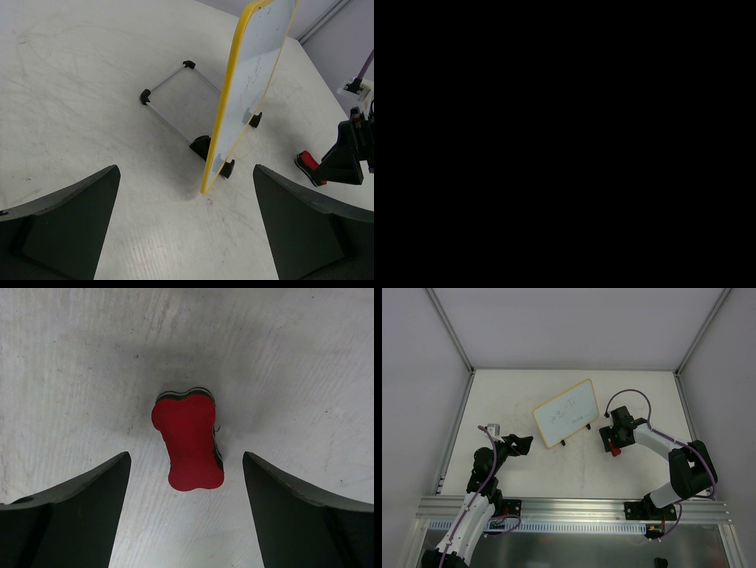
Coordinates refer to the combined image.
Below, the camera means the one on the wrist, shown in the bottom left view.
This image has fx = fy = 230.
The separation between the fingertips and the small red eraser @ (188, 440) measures 0.017 m.
